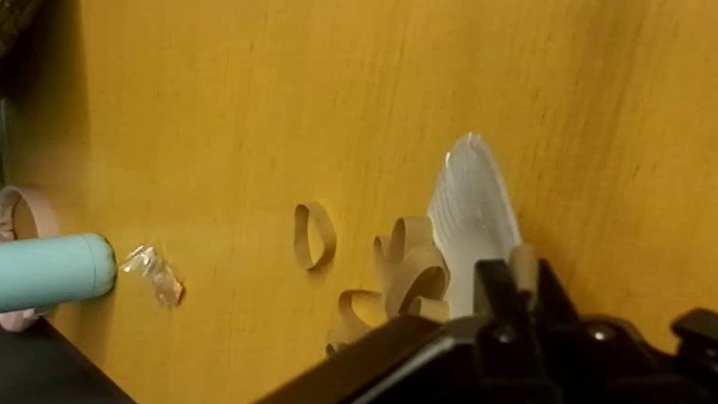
### Depth to the bench near 686,137, please.
29.9 centimetres

### Depth to pixel 600,38, please.
32.7 centimetres

### Depth to pixel 219,186, please.
57.8 centimetres

